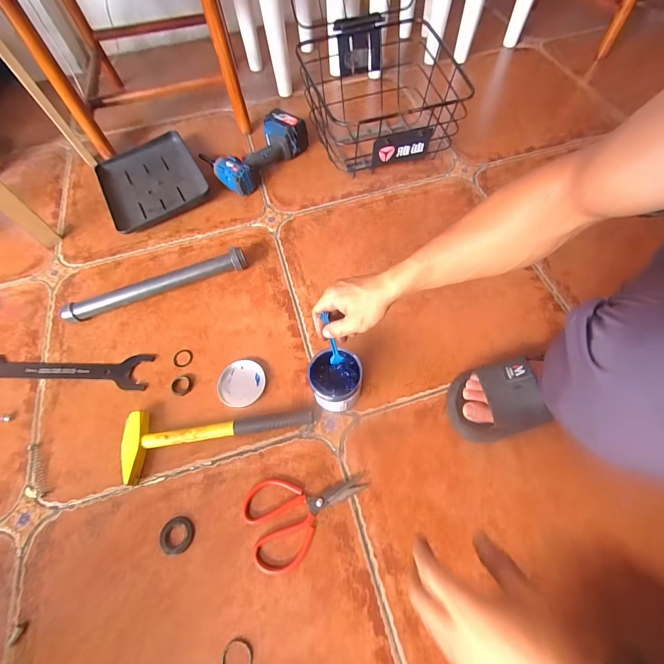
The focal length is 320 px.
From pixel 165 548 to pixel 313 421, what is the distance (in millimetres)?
275

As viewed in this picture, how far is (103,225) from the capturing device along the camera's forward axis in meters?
0.76

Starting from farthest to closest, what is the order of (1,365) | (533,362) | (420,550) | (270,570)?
(1,365)
(533,362)
(270,570)
(420,550)

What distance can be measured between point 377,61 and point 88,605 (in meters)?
1.20

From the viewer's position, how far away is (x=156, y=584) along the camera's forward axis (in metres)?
0.46

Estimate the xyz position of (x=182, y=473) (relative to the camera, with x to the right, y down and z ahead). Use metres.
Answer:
(-0.240, 0.227, 0.522)

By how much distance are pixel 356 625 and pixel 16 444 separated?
1.992ft

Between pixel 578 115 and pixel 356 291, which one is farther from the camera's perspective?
pixel 578 115

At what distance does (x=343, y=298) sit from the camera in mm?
404

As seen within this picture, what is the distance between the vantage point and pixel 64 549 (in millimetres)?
477

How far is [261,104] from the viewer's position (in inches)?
37.19

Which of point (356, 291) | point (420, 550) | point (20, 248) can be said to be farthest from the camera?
point (20, 248)

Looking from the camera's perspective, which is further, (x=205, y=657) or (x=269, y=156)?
(x=269, y=156)

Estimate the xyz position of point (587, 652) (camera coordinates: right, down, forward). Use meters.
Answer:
(0.313, 0.394, 0.398)

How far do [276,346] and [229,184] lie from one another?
423 mm

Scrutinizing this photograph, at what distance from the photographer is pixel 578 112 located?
0.88m

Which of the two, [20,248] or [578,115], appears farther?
[578,115]

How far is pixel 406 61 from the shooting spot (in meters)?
0.83

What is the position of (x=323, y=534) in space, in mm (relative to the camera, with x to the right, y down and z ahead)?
(-12, 302, 484)

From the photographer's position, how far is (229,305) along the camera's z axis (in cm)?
66.2

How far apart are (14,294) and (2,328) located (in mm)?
80

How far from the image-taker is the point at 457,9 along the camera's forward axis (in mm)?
869

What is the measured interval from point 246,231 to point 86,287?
0.35 meters
